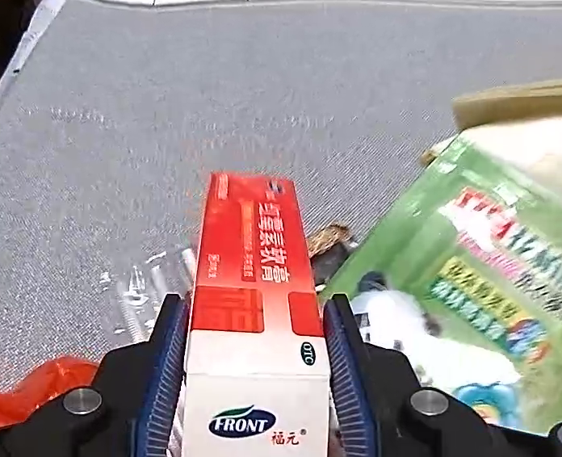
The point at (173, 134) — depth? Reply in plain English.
24.1 centimeters or so.
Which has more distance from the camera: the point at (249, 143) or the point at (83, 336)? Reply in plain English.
Probably the point at (249, 143).
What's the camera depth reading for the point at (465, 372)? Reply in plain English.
13.9 centimeters, roughly.
